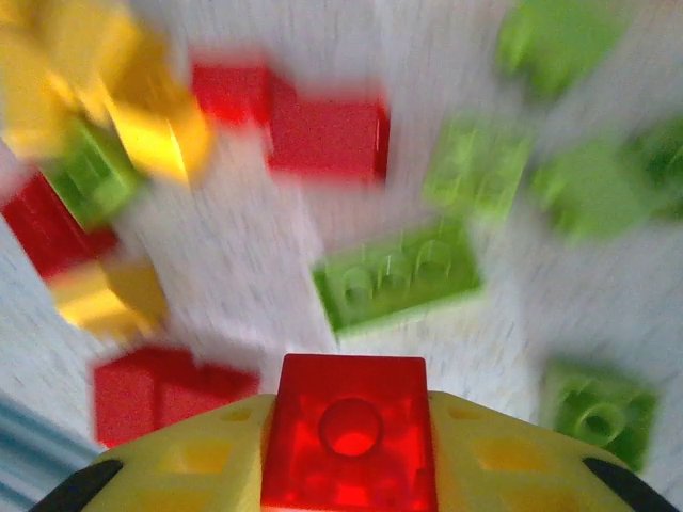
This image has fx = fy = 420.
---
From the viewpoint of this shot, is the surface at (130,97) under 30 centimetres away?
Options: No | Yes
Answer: Yes
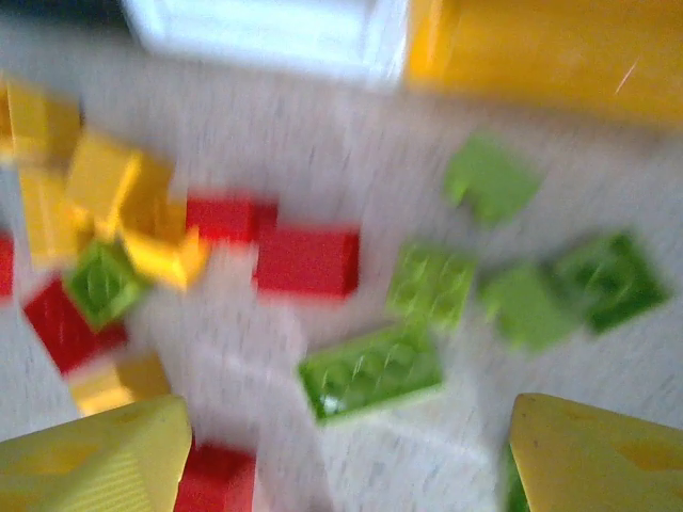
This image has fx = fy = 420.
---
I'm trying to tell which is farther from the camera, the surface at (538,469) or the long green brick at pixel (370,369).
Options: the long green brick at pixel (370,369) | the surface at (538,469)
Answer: the long green brick at pixel (370,369)
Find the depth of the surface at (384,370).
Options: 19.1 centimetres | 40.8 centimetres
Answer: 19.1 centimetres
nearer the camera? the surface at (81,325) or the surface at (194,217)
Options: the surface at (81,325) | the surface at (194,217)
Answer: the surface at (194,217)
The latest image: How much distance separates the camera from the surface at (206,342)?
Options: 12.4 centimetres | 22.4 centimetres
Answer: 22.4 centimetres
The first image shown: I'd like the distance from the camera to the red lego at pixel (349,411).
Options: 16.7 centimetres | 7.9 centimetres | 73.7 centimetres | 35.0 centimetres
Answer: 7.9 centimetres
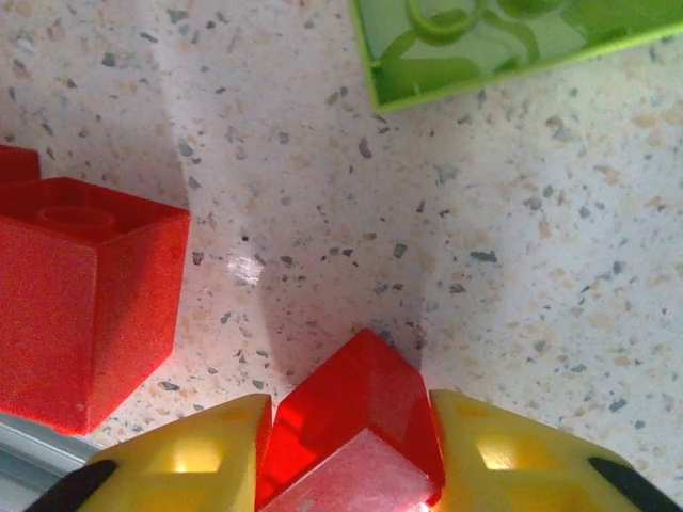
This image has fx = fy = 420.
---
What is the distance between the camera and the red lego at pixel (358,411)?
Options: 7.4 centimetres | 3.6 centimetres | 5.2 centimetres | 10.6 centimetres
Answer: 7.4 centimetres
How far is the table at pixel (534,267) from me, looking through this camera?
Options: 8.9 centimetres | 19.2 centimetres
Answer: 8.9 centimetres
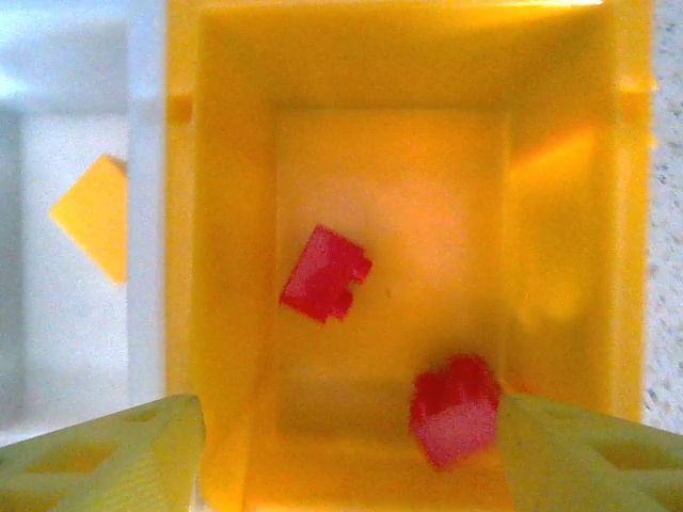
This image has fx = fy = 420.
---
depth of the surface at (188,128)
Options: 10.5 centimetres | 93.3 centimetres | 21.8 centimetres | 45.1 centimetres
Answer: 10.5 centimetres
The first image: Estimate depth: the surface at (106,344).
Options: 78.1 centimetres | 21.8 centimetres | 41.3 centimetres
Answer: 21.8 centimetres
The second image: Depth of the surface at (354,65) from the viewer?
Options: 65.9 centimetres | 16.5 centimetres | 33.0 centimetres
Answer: 16.5 centimetres
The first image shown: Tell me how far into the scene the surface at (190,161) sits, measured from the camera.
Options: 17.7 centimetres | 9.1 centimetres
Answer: 17.7 centimetres
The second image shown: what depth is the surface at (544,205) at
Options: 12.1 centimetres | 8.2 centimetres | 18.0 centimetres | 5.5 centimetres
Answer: 18.0 centimetres
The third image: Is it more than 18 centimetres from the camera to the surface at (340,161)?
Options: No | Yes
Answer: No
